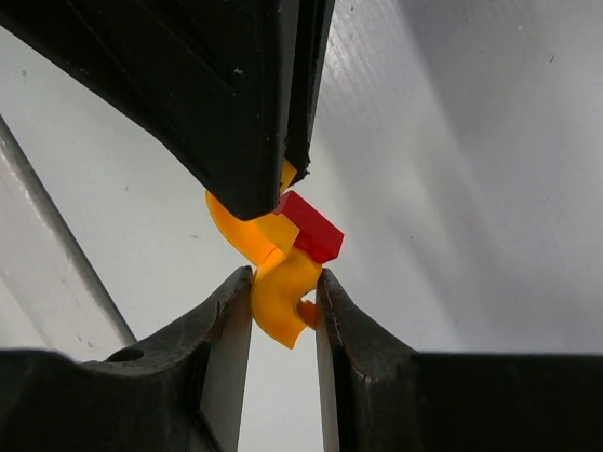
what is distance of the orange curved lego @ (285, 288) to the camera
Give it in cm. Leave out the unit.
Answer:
13.1
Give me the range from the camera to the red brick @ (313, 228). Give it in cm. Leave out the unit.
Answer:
12.6
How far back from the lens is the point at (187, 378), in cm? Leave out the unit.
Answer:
6.6
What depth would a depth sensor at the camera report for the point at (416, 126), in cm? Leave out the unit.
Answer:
19.3
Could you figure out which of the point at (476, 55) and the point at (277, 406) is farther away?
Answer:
point at (277, 406)
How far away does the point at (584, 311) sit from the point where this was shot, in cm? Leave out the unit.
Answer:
19.3
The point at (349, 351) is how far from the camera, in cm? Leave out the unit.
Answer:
7.7
